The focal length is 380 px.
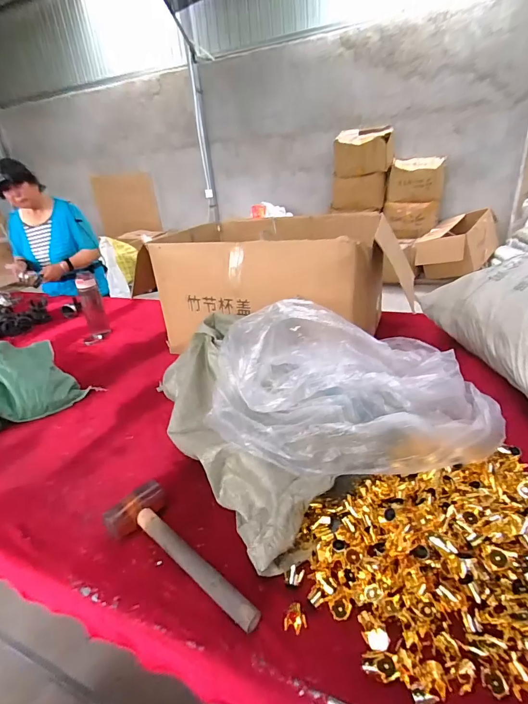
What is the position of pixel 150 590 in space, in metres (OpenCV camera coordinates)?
(-0.172, 0.364, 0.575)

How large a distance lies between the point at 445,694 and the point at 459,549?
0.163m

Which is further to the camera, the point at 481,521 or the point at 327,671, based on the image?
the point at 481,521

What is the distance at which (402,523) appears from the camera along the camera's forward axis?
22.04 inches

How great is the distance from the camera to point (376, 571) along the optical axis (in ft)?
1.777

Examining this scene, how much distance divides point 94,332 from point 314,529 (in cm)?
124.6

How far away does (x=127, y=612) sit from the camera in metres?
0.547

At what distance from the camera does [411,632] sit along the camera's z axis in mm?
465

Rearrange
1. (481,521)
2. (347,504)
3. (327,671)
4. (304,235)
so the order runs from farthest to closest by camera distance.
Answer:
(304,235)
(347,504)
(481,521)
(327,671)

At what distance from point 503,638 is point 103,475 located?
0.683 metres

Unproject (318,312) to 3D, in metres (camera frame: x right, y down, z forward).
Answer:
(0.109, -0.078, 0.751)

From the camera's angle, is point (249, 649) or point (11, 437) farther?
point (11, 437)

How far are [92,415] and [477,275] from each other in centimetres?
112.0

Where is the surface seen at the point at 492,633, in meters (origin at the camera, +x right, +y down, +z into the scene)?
(0.277, 0.341, 0.458)

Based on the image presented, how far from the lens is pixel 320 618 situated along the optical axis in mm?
494

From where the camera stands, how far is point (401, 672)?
1.410ft

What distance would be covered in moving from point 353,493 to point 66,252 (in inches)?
81.44

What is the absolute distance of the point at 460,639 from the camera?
0.457 metres

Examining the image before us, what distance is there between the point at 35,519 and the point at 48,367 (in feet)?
1.786

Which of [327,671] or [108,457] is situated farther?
[108,457]

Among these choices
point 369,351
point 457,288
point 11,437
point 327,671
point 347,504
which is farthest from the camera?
point 457,288

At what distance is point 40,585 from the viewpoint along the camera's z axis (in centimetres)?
61.7

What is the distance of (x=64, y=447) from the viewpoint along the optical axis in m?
0.842
